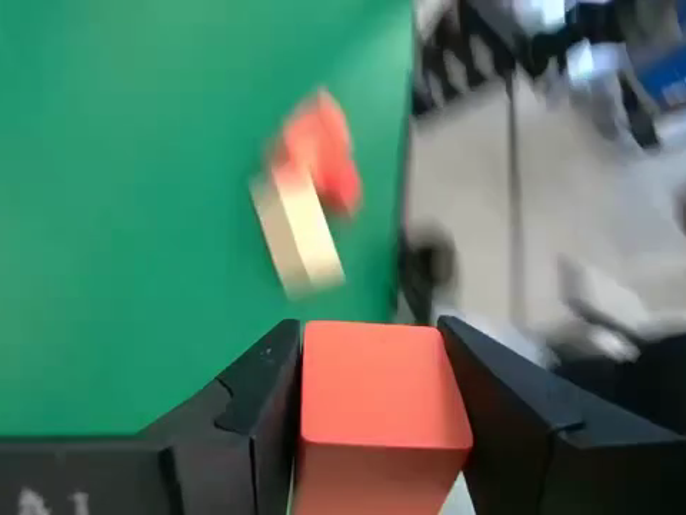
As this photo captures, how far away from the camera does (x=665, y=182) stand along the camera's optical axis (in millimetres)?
3043

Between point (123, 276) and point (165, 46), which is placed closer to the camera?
point (123, 276)

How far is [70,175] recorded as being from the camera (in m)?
0.225

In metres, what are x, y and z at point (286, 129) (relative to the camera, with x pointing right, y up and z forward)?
(-0.040, 0.090, 0.327)

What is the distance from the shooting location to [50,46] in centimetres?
23.4

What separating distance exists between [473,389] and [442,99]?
0.719 meters

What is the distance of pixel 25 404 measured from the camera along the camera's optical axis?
18.6 cm

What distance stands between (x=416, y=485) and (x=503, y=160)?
249.9cm

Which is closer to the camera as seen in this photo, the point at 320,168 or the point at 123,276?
the point at 123,276

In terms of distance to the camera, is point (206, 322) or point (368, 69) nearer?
point (206, 322)

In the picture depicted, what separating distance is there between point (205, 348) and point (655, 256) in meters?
3.034

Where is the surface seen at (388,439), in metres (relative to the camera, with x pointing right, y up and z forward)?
(0.007, -0.030, 0.076)

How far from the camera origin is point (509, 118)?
8.440 feet

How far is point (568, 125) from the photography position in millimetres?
3192

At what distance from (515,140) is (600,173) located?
3.630ft

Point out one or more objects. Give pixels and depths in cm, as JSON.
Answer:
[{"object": "red block", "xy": [373, 404], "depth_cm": 8.1}]

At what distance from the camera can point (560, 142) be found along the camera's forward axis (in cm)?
302.0

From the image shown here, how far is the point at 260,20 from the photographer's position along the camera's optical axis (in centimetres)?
34.4
